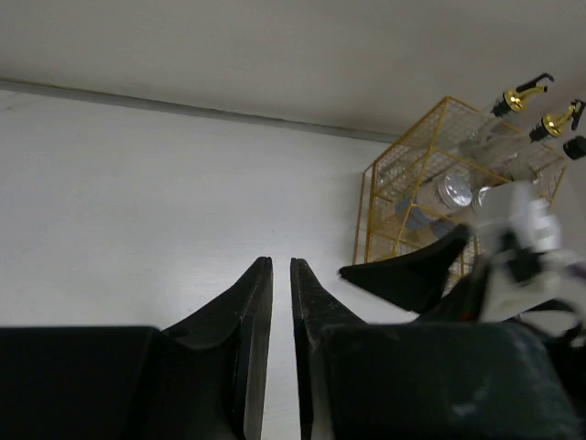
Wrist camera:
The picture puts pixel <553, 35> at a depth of 59.2 centimeters.
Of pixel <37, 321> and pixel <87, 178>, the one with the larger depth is pixel <87, 178>.
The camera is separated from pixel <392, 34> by 54.4 centimeters.
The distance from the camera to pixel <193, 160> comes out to 59.1 centimeters.
